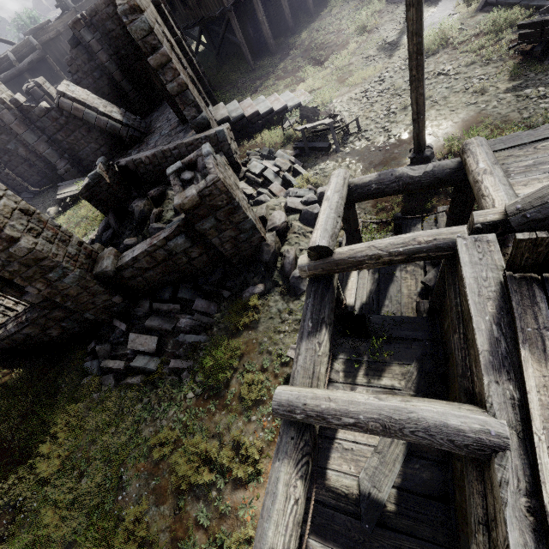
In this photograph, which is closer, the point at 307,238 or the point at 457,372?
the point at 457,372

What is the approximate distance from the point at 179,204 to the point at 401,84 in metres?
11.1

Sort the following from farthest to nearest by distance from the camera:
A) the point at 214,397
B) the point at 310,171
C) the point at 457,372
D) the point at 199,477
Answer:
the point at 310,171 > the point at 214,397 > the point at 199,477 > the point at 457,372

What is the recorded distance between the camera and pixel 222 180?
6.59 meters

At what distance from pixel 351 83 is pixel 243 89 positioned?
1016cm

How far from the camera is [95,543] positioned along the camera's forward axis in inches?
217

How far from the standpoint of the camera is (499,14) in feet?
34.9

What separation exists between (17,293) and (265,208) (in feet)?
25.1

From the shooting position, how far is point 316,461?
4.83 meters

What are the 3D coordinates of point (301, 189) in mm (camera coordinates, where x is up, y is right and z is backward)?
(3192, 1011, -10266)

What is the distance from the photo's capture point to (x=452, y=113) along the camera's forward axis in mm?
9516

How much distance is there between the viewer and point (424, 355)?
5.51 m

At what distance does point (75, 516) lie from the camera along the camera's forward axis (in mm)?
6227

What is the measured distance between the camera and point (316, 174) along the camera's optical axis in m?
10.9

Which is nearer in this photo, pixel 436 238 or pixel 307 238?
pixel 436 238

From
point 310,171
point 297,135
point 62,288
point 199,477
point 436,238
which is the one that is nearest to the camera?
point 436,238

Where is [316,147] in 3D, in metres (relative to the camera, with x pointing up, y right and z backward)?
(5.37, 1.80, -11.64)

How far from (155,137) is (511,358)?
63.3ft

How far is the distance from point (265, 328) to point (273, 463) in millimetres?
4096

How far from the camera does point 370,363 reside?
5.88 meters

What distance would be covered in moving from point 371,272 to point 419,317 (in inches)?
65.3

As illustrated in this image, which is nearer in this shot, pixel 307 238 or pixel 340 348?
pixel 340 348

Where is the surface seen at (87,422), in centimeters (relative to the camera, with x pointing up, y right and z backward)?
(-406, -515, -754)
